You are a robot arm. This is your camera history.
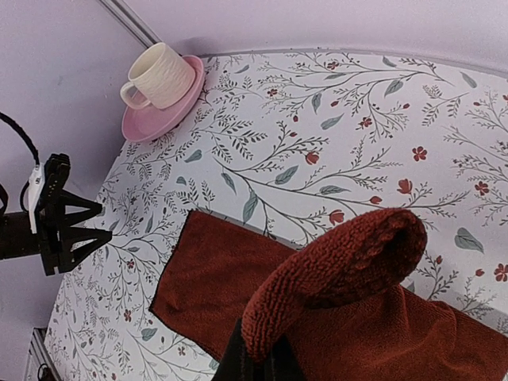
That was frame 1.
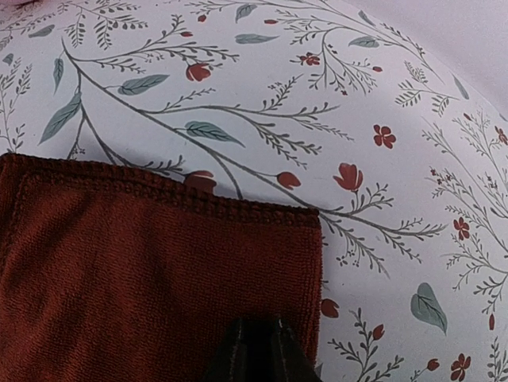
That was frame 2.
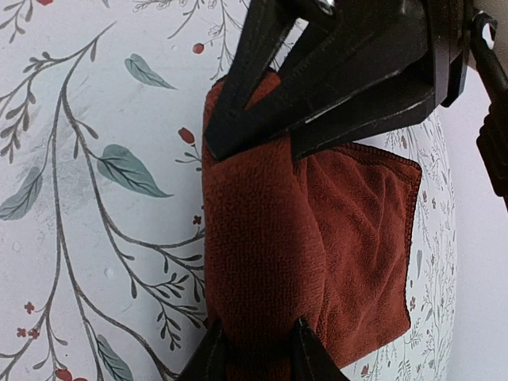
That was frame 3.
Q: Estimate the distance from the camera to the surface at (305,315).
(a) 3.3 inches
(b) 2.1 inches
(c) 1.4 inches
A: (a)
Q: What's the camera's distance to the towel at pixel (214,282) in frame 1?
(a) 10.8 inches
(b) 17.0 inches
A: (a)
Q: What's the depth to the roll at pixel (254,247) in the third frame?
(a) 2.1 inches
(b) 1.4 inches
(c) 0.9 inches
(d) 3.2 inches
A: (d)
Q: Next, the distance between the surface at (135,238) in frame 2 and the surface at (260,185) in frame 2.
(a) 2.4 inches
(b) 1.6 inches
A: (a)
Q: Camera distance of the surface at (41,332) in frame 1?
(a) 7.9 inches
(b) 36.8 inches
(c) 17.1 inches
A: (c)
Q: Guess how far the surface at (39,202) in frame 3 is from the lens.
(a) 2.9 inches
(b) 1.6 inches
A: (a)
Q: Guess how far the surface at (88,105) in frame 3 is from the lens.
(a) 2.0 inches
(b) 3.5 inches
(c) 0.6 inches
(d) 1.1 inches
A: (b)
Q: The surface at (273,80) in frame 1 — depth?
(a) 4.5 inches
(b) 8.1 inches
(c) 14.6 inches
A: (c)
